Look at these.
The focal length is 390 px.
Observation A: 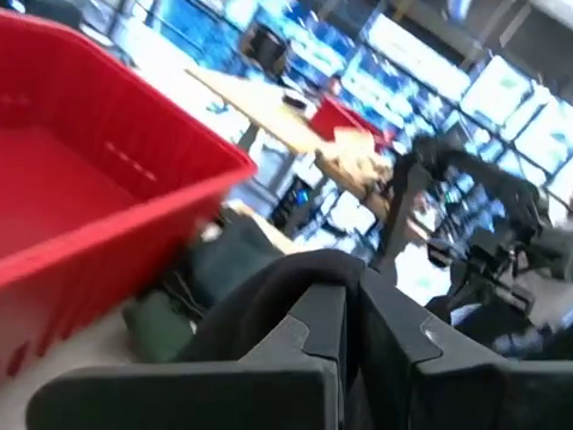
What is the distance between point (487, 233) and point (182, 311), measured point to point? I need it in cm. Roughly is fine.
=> 46
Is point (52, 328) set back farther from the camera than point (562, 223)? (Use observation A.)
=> No.
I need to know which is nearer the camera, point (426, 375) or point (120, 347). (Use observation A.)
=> point (426, 375)
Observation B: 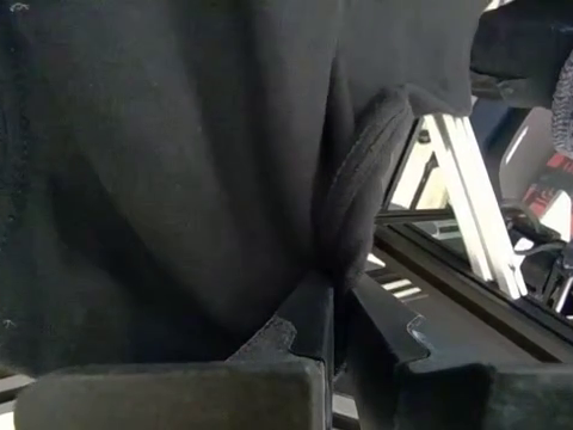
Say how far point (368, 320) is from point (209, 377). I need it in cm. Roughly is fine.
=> 4
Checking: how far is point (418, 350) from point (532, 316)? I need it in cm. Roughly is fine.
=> 19
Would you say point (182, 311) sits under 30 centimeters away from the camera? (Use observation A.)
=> No.
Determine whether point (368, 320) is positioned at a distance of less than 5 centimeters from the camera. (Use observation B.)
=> No.
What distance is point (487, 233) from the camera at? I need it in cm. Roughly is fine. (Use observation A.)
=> 57
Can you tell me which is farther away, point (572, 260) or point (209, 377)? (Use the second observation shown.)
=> point (572, 260)
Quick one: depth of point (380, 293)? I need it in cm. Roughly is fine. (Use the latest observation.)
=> 9
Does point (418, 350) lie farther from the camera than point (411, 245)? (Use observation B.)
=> No.
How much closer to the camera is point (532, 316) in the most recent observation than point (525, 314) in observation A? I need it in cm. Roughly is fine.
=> 34
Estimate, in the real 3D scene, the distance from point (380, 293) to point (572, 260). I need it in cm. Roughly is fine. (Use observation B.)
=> 35
